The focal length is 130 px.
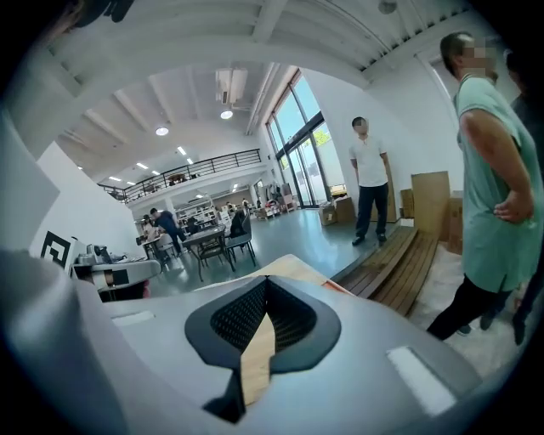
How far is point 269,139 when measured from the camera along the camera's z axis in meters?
5.134

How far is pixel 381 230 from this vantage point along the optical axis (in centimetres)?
136.5

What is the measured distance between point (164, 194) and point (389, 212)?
7488 mm

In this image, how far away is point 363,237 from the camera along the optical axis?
1511 mm

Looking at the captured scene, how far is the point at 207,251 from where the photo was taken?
1890 mm

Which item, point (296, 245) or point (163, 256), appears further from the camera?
point (163, 256)

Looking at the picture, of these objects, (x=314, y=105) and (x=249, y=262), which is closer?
(x=249, y=262)

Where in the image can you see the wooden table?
(254, 358)

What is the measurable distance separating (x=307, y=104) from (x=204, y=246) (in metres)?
4.263

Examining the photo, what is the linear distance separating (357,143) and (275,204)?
12.973 ft

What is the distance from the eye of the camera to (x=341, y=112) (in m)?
1.931

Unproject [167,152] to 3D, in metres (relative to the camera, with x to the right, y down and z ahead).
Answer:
(-4.711, -2.854, 4.564)

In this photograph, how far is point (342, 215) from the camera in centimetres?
241.7

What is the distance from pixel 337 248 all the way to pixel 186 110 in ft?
23.074

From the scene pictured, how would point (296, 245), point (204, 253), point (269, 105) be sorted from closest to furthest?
point (204, 253) → point (296, 245) → point (269, 105)

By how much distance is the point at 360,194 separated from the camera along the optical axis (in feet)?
4.643

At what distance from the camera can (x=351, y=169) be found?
7.425ft

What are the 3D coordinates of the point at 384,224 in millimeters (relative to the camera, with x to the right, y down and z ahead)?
(1466, 122, 1343)
